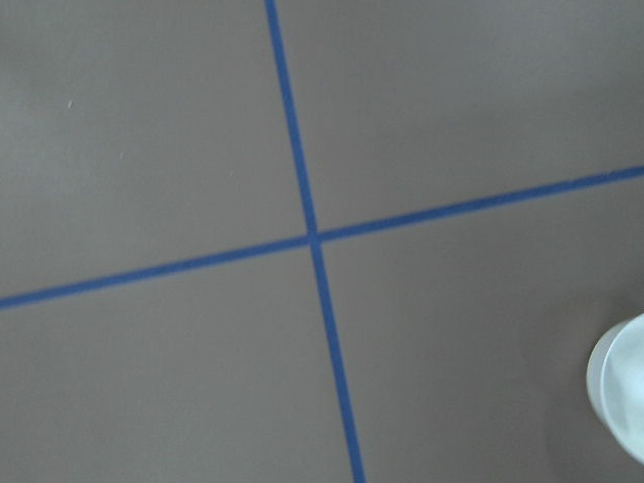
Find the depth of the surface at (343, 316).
Around 16.5 inches.
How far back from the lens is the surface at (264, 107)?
Around 17.3 inches.
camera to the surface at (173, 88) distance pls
Around 17.5 inches.
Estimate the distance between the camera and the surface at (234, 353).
Around 16.5 inches.
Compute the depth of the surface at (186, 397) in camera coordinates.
Around 16.4 inches.
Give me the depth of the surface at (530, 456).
Around 15.8 inches.
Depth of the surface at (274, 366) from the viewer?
Around 16.4 inches.
